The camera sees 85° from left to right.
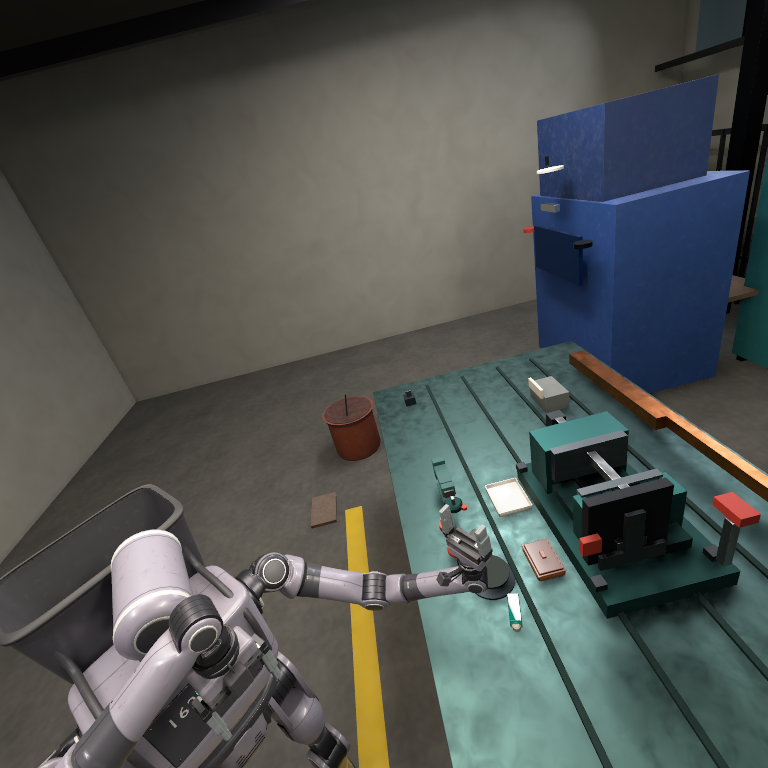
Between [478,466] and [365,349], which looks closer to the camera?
[478,466]

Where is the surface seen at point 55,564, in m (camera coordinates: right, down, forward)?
(-0.778, 0.427, 0.990)

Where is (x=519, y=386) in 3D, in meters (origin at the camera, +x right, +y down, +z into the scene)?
(0.751, 0.014, 2.320)

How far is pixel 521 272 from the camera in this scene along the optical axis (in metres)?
5.414

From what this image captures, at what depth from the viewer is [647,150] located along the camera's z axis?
2607 mm

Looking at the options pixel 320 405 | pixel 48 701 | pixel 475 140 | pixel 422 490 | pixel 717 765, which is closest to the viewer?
pixel 717 765

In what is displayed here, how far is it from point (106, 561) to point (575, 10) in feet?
19.504

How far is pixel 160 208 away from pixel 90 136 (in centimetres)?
85.5

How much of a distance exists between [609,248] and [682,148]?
726mm

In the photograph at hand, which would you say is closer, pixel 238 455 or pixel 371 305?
pixel 238 455

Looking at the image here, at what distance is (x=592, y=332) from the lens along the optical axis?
10.491 ft

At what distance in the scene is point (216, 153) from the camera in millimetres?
4431

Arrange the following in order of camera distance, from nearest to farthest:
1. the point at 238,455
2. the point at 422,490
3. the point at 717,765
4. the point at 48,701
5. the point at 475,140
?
1. the point at 717,765
2. the point at 422,490
3. the point at 48,701
4. the point at 238,455
5. the point at 475,140

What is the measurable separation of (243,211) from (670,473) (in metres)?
4.700

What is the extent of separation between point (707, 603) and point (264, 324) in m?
4.998

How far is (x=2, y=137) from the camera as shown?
13.630 ft

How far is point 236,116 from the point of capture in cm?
430.9

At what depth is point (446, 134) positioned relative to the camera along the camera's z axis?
461.2cm

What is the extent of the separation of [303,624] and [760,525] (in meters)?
2.042

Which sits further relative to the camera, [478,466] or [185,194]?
[185,194]

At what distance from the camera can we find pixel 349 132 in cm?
449.3

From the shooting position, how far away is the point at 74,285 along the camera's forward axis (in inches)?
190.45

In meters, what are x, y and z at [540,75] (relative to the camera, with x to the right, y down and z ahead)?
(1.673, -3.298, 4.472)
